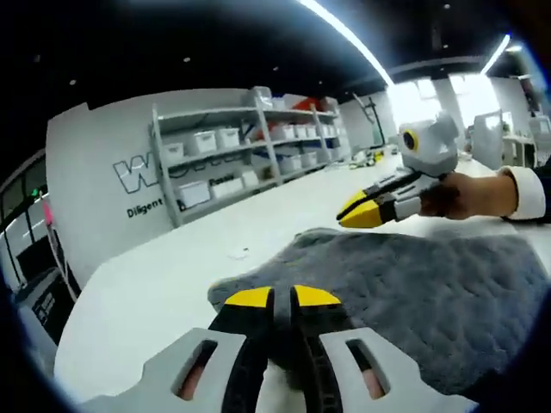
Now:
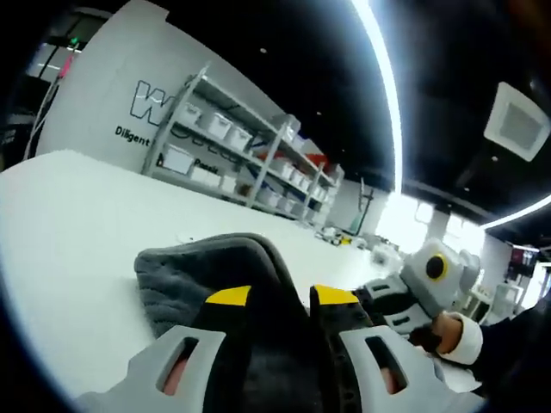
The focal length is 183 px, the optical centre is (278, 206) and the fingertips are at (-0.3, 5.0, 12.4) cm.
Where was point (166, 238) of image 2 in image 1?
[223, 262]
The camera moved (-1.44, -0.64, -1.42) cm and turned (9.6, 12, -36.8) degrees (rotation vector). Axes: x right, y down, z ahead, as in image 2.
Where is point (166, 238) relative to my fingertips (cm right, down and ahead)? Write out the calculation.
Same point in image 1: (223, 262)
Lens distortion: too large to triangulate
Estimated depth ≈ 26.1 cm
Right of the camera ≈ -18.7 cm
Down from the camera ≈ 5.5 cm
From the fingertips = (right, down, depth) − fingertips = (-18.7, 5.5, 26.1) − (-0.3, 5.0, 12.4) = (-18.4, 0.5, 13.7) cm
Would closing now pinch that exact spot? no
